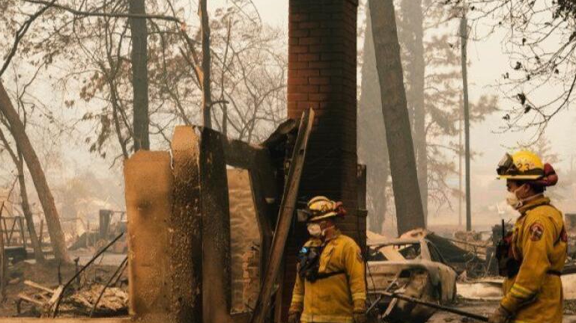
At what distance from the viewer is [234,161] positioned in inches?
401

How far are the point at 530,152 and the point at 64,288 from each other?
6048 millimetres

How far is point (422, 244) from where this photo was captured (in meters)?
20.2

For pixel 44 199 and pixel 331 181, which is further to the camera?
pixel 44 199

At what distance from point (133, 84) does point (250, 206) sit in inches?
736

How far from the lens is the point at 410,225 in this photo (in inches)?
1086

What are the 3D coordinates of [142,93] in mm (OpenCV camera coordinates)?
(-4112, -1938, 29880)

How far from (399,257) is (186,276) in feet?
38.9

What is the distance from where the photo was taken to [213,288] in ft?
31.1

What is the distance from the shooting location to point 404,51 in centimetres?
7104

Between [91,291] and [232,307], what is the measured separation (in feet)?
6.58

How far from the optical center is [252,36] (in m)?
43.2

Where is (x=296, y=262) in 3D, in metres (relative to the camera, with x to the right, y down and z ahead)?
(0.09, 1.14, 11.84)

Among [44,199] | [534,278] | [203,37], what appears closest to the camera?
[534,278]

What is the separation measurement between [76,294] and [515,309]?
6.63 metres

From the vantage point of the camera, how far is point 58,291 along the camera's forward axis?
1149 centimetres

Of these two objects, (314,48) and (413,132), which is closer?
(314,48)

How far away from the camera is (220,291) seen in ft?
31.6

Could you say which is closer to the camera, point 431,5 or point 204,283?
point 204,283

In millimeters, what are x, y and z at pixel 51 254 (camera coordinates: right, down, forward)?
(-9116, 3598, 40614)

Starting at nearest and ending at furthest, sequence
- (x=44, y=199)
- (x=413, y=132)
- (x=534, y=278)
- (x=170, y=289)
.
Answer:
(x=534, y=278), (x=170, y=289), (x=44, y=199), (x=413, y=132)

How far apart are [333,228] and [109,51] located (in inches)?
793

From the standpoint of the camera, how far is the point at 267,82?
2297 inches
